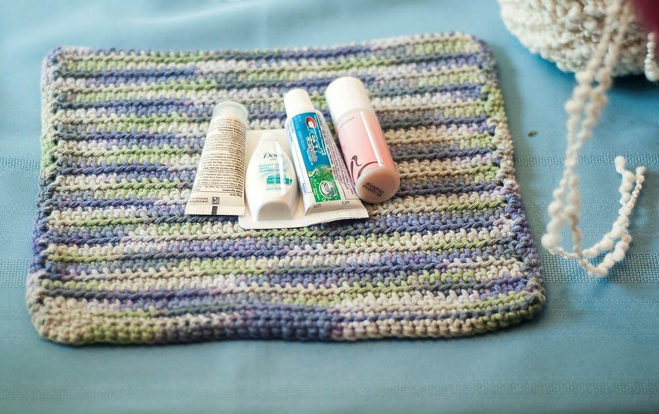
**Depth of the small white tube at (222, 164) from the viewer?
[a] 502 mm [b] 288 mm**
a

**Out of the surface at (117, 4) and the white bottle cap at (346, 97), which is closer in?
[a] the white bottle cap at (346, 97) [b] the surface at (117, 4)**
a

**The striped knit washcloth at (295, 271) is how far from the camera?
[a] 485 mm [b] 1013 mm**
a

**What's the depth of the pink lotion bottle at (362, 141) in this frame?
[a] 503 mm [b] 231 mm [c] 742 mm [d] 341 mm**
a

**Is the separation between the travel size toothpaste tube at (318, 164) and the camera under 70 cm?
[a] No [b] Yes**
b

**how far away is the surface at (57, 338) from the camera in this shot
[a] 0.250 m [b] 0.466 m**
b

